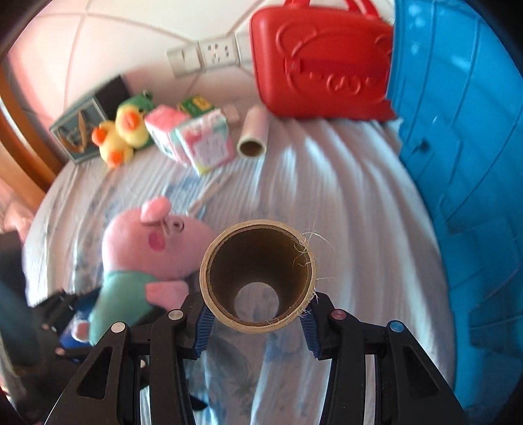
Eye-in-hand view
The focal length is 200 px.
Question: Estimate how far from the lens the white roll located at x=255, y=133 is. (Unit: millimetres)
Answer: ~290 mm

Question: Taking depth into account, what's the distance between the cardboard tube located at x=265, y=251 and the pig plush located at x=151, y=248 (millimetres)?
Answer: ~116 mm

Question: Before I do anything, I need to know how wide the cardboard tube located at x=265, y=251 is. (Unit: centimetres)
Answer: ~4.5 cm

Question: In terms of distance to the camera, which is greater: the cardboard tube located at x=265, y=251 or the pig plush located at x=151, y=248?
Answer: the pig plush

